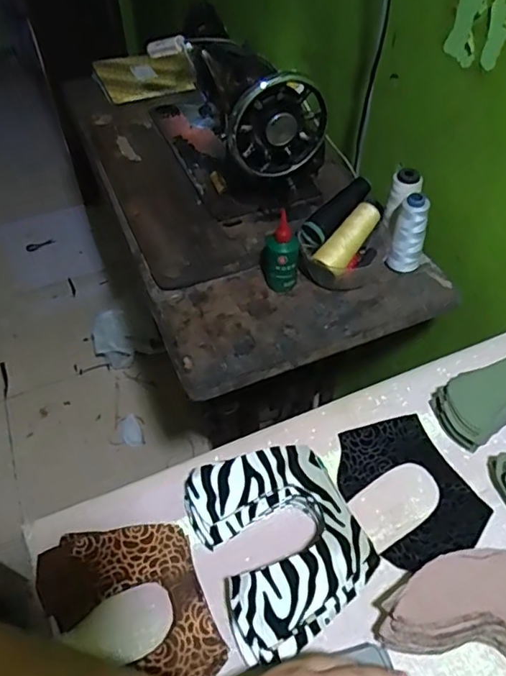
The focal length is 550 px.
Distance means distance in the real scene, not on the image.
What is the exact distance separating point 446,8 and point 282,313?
418 mm

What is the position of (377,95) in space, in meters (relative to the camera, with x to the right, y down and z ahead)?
(0.184, -0.358, 0.791)

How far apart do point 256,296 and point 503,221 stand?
32.5 centimetres

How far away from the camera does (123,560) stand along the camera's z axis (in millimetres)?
507

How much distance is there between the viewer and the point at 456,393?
1.909ft

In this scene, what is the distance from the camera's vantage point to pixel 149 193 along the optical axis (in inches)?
33.25

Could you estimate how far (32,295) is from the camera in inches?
68.31

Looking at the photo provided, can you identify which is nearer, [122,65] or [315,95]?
[315,95]

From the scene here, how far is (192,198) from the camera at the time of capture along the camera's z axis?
0.83m

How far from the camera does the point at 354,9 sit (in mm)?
818

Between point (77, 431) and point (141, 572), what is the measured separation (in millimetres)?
979

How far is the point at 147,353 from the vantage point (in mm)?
1492

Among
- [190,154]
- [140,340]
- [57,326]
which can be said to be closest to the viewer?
[190,154]

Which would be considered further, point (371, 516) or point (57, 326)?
point (57, 326)

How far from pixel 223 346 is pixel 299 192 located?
0.27 m

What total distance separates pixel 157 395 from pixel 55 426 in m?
0.28

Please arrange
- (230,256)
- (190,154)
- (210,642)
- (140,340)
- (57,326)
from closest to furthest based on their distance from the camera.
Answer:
(210,642), (230,256), (190,154), (140,340), (57,326)

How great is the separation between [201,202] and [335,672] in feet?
2.05

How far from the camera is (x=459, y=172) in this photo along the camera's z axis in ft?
2.38

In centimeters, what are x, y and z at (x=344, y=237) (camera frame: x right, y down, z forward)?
(11.9, -13.1, 71.1)

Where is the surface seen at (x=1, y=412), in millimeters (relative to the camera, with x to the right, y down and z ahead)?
(-644, 189, 1452)

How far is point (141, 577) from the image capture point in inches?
19.89

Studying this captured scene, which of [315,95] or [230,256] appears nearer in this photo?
[315,95]
